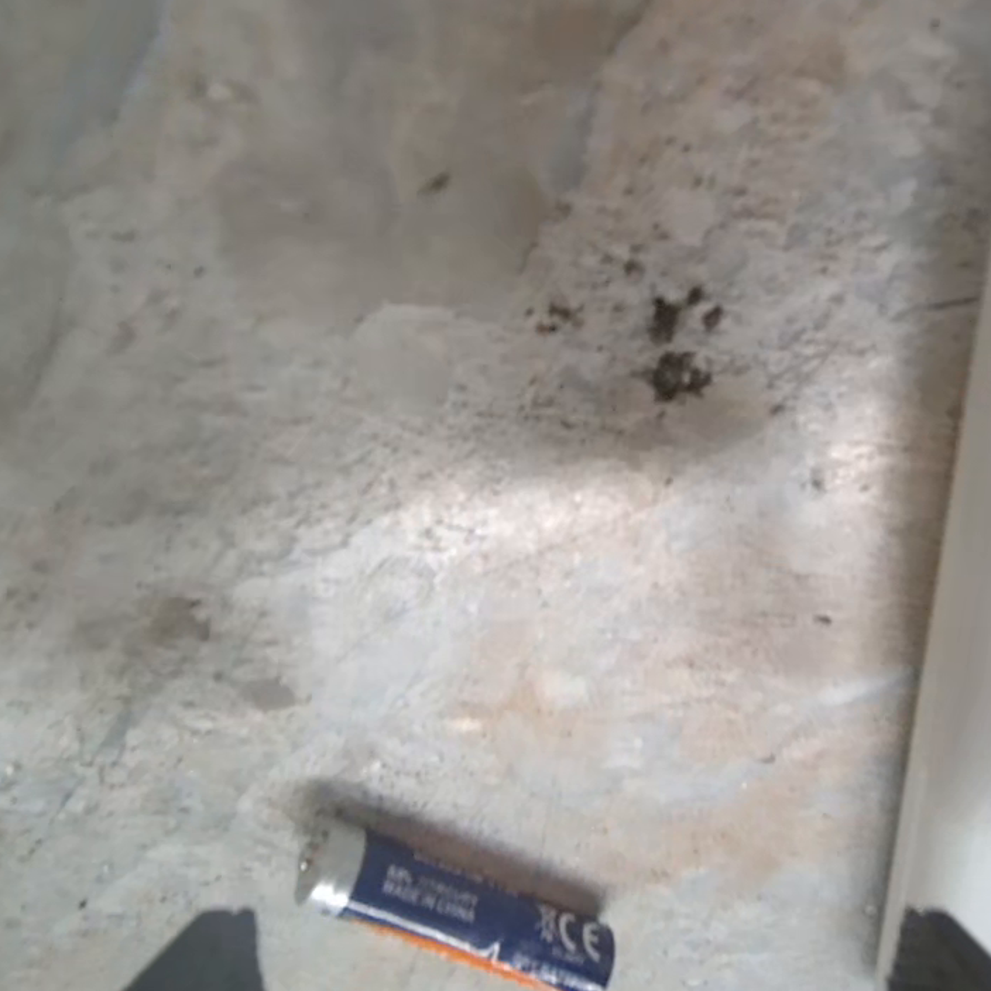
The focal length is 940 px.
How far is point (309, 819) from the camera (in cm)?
11.9
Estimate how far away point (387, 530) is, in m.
0.10
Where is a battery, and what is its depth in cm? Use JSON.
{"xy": [369, 880], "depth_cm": 11.4}
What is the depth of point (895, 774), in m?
0.12
